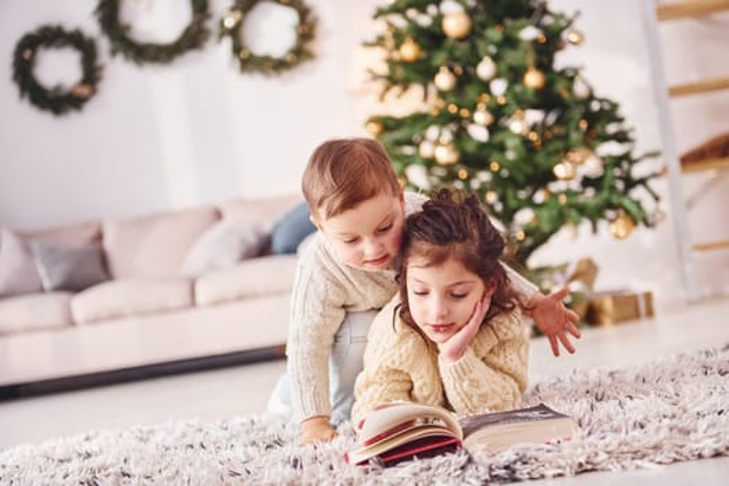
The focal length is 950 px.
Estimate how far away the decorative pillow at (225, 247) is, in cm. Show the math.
Opposite edges: (183, 258), (268, 229)
Real size ≈ 39.4 cm
Size in the image = sqrt((268 - 183)^2 + (258 - 229)^2) = 90 px
Depth = focal length * real size / size in the image = 950 * 39.4 / 90 = 415.9 cm
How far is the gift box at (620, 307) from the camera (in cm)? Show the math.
Opposite edges: (586, 311), (653, 304)
Real size ≈ 25.8 cm
Size in the image = sqrt((653 - 586)^2 + (311 - 304)^2) = 67 px
Depth = focal length * real size / size in the image = 950 * 25.8 / 67 = 365.8 cm
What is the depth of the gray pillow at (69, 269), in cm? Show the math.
Opposite edges: (36, 266), (106, 267)
Real size ≈ 31.8 cm
Size in the image = sqrt((106 - 36)^2 + (267 - 266)^2) = 70 px
Depth = focal length * real size / size in the image = 950 * 31.8 / 70 = 431.6 cm
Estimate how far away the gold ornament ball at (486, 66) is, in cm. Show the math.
Opposite edges: (486, 55), (486, 80)
Real size ≈ 9.1 cm
Size in the image = 80 - 55 = 25 px
Depth = focal length * real size / size in the image = 950 * 9.1 / 25 = 345.8 cm
